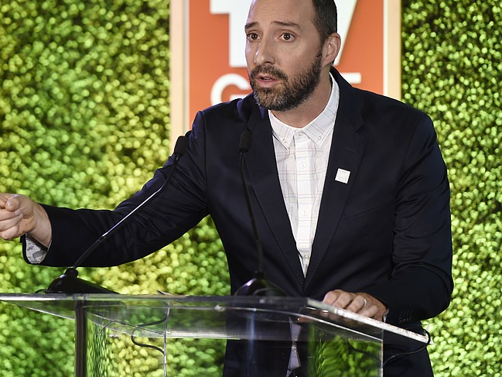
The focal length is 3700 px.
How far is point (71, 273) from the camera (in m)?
5.428
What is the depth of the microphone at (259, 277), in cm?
527.8
